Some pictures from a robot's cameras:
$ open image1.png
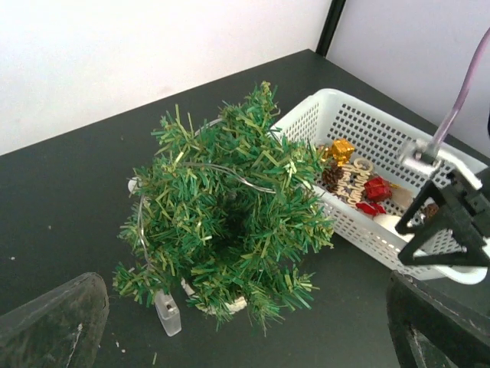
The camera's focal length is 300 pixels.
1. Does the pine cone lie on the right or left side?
Right.
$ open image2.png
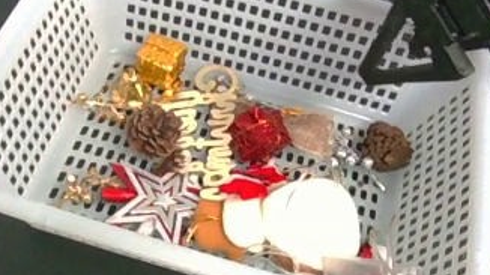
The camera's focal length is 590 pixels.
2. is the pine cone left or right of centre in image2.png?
Left.
